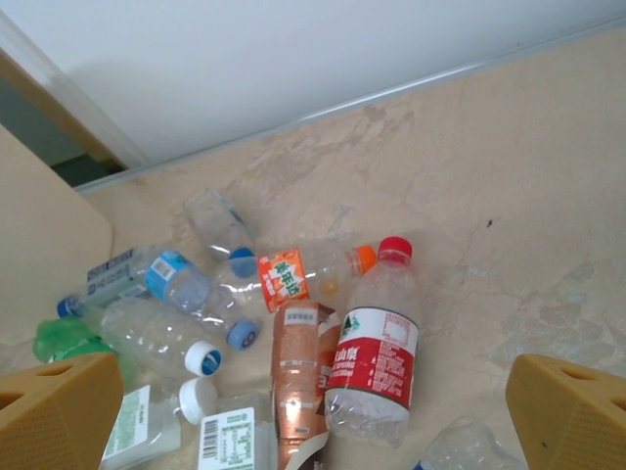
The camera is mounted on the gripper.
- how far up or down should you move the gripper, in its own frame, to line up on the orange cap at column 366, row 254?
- 11.6 cm down
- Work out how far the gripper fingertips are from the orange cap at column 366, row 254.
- 28.8 cm
